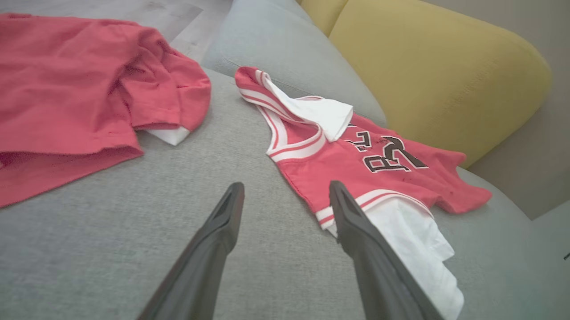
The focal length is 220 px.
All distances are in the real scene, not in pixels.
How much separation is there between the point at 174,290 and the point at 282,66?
0.573 metres

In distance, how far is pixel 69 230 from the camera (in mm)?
122

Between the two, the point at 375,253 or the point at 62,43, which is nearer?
the point at 375,253

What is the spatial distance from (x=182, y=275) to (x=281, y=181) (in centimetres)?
15.4

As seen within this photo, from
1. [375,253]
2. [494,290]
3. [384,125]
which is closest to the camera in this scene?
[375,253]

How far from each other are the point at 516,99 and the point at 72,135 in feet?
2.857

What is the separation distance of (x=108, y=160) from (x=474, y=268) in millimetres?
380

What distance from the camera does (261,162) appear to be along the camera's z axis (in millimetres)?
220

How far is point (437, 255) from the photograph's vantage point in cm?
21.5

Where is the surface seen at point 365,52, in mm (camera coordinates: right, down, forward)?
(358, -524, 954)

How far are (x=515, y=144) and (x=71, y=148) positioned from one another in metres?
1.005

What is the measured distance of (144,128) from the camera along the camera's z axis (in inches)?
7.12

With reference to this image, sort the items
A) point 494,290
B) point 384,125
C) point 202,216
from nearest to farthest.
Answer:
point 202,216 < point 494,290 < point 384,125

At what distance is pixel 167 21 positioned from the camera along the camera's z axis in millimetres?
1363

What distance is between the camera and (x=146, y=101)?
17.9cm

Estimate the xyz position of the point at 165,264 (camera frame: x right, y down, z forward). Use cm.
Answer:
(-7.3, 5.8, 13.1)

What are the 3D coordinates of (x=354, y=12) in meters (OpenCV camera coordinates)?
(0.377, -0.854, 1.154)

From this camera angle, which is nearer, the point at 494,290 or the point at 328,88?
the point at 494,290

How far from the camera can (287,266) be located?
160 millimetres

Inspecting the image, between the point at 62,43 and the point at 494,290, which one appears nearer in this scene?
the point at 62,43

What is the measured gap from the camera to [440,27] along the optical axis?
64.1 centimetres

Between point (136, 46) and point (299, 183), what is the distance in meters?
0.186

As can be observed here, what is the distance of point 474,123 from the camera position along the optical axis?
0.586 m
